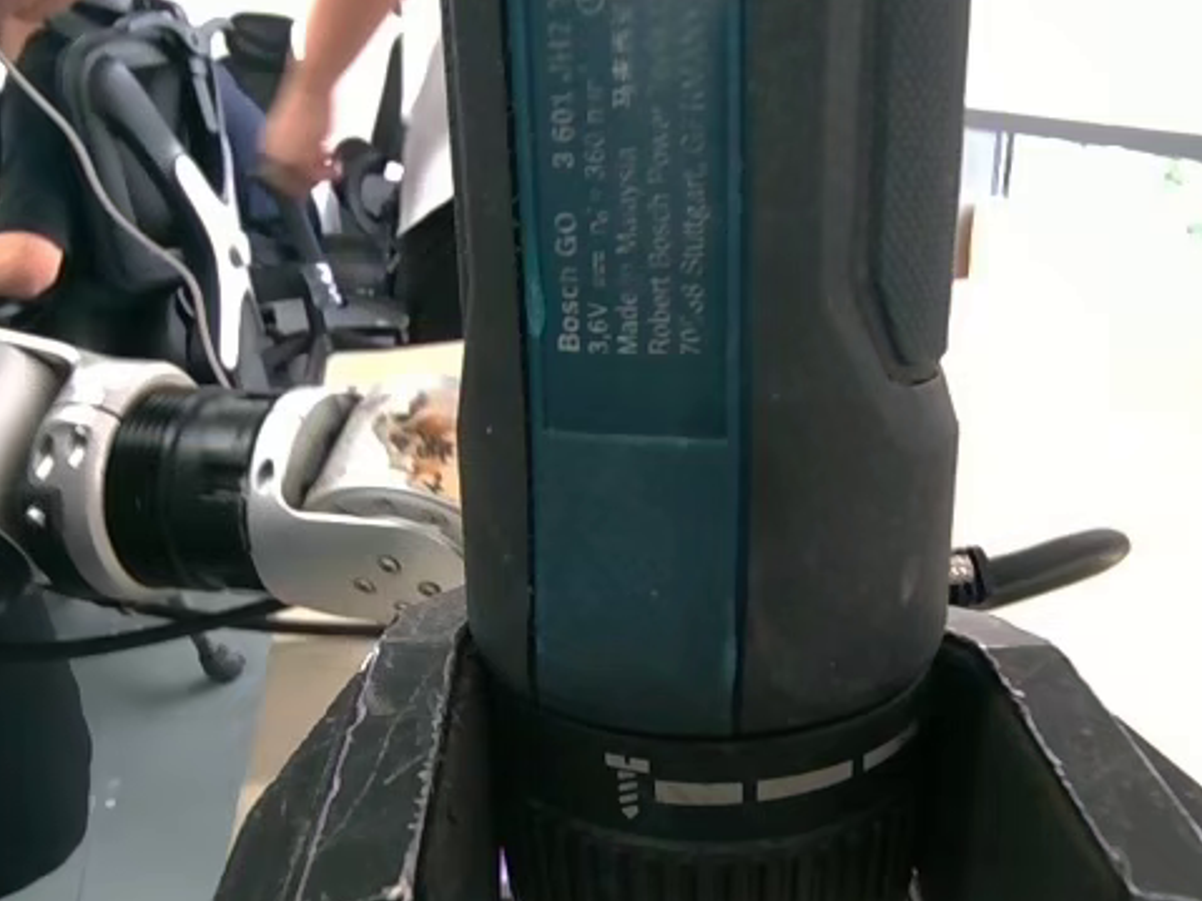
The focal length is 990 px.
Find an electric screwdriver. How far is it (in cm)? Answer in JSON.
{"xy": [708, 101], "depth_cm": 5.8}
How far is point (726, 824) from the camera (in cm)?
7.2
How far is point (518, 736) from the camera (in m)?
0.075
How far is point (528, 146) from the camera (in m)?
0.061
